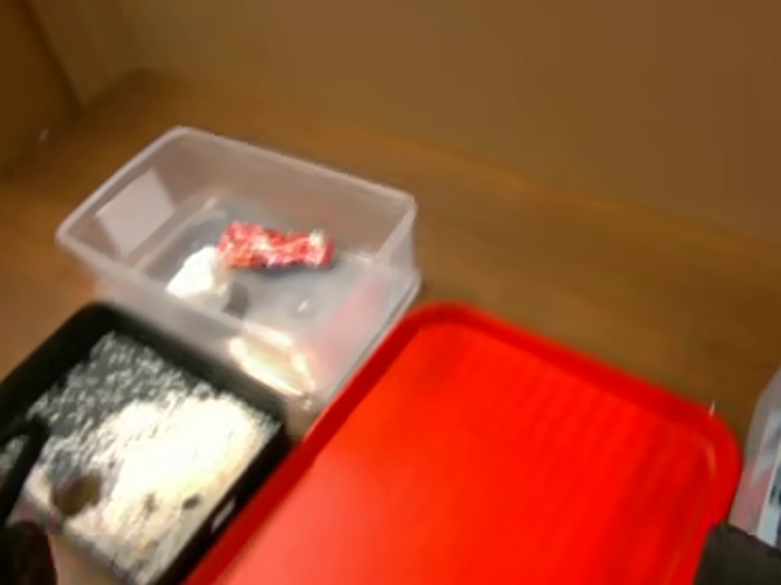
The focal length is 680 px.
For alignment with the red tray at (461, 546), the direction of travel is right.
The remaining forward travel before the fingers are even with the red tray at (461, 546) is 31 cm.
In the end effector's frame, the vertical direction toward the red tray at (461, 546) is down.
